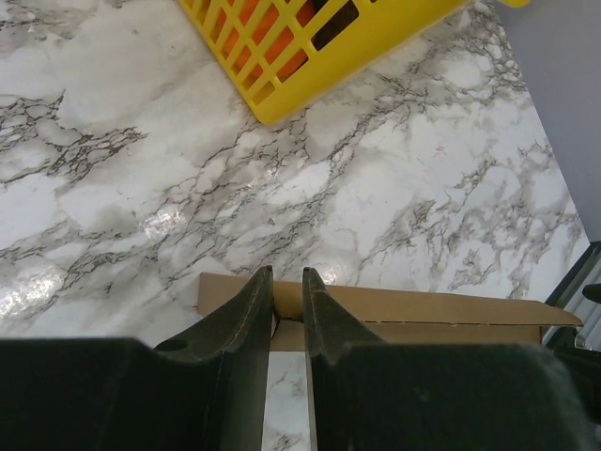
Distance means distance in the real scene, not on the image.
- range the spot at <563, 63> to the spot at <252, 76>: 52.3 cm
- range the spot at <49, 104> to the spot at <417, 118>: 35.6 cm
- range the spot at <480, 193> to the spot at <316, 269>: 26.4 cm
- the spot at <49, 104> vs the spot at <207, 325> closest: the spot at <207, 325>
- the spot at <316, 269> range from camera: 33.1 cm
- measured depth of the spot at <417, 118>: 42.5 cm
